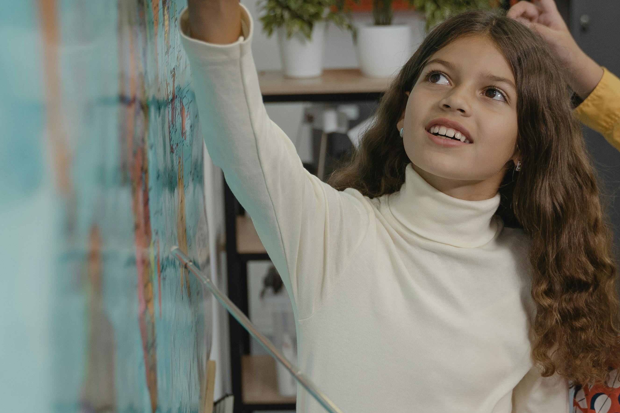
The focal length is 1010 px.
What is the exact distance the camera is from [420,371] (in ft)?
3.97

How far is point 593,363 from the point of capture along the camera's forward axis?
1253mm

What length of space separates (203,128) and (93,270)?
0.52m

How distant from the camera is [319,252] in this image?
1.21 metres

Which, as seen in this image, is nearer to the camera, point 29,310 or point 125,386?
point 29,310

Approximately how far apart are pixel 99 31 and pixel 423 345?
780mm

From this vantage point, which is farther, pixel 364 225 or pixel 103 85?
pixel 364 225

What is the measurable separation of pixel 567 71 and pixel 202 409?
2.48 ft

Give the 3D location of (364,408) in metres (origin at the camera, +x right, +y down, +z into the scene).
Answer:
(0.06, 0.24, 1.21)

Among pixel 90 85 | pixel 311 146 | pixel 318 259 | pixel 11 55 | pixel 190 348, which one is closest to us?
pixel 11 55

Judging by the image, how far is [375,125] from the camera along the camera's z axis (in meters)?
1.45

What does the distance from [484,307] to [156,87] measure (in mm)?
621

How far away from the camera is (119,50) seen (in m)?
0.59

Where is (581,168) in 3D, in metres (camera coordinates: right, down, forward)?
(0.35, -0.05, 1.29)

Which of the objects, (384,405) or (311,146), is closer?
(384,405)

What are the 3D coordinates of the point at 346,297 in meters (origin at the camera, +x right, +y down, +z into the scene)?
(0.04, 0.11, 1.21)

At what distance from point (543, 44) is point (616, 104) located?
265mm

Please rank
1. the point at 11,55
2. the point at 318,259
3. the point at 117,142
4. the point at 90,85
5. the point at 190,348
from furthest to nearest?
the point at 318,259
the point at 190,348
the point at 117,142
the point at 90,85
the point at 11,55

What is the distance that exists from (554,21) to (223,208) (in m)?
1.08

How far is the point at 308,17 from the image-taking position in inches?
85.8

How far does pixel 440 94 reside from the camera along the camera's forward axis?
4.08 feet

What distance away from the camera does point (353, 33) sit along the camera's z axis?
2265mm

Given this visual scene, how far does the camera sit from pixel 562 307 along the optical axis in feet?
4.03
